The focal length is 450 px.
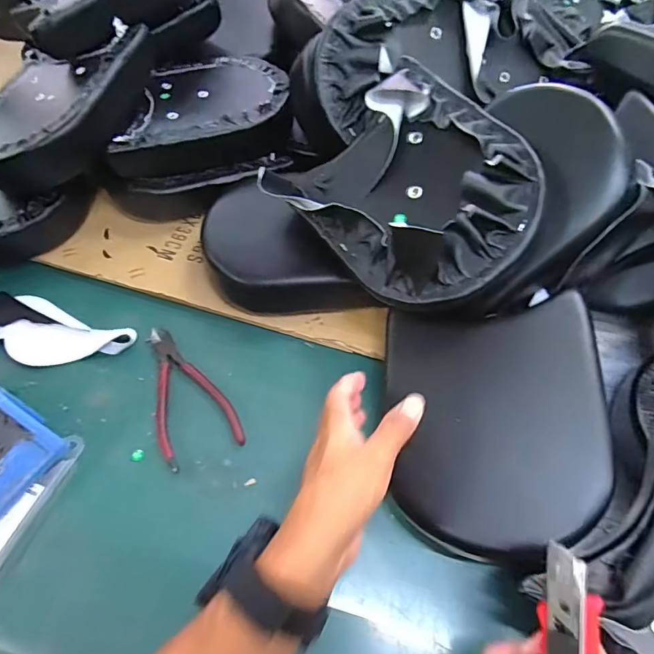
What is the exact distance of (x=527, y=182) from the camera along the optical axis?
35.3 centimetres

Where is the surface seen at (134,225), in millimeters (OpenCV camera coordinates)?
(-234, -123, 551)

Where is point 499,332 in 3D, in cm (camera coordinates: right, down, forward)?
(15.3, 0.5, 40.0)

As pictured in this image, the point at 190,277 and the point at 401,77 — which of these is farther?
the point at 190,277

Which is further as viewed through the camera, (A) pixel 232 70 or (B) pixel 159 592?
(A) pixel 232 70

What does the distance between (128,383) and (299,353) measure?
0.177 m

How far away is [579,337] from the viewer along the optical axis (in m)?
0.363

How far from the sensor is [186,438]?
41.9 cm

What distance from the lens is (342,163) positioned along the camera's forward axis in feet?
1.439

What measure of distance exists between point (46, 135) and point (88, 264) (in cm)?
14.0

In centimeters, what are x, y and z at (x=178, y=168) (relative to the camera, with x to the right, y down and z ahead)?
(-17.7, -18.8, 53.7)

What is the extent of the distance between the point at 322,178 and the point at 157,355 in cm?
24.6

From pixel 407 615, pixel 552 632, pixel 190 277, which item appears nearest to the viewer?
pixel 552 632

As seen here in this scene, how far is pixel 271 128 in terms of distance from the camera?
0.565 meters

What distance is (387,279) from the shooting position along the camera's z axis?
386 mm

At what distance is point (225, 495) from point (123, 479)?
92 mm

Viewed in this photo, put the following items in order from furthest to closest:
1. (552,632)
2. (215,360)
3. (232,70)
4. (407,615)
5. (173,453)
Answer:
1. (232,70)
2. (215,360)
3. (173,453)
4. (407,615)
5. (552,632)

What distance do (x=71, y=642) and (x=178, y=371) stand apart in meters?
0.228

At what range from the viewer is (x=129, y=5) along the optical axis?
51.3 centimetres

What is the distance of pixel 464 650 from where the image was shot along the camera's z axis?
33.7cm

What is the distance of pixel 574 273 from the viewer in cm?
40.3

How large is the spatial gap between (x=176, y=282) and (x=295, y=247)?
0.144m

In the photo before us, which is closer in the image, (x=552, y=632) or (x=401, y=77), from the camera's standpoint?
(x=552, y=632)
